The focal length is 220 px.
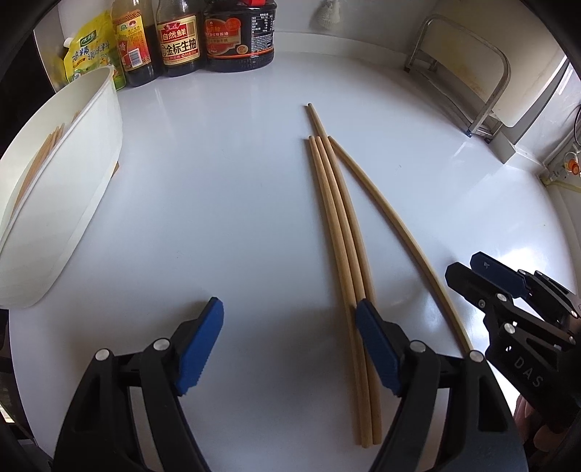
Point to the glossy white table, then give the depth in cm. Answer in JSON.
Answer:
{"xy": [218, 203], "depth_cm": 14.8}

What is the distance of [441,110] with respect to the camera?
0.844 ft

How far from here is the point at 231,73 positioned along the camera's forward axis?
0.23 metres

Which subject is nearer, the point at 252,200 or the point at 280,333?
the point at 280,333

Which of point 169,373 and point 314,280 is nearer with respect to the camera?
point 169,373

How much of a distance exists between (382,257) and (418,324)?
54 millimetres

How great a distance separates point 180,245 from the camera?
5.26 inches

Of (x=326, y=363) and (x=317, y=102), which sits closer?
(x=326, y=363)

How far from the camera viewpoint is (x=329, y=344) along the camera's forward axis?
0.12m

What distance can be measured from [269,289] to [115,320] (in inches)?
4.28

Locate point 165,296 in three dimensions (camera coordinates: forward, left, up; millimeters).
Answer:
(119, 77, -33)

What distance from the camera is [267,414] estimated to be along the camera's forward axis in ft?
0.32

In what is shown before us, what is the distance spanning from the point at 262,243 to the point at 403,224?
0.10 m

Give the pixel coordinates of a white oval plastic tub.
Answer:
(73, 182)

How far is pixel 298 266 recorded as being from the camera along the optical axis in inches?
5.35

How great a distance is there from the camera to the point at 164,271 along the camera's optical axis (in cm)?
12.5

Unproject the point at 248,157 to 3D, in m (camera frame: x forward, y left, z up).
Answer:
(0.167, 0.033, 0.069)

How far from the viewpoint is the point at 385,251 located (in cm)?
14.5

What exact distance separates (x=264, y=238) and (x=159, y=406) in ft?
0.37
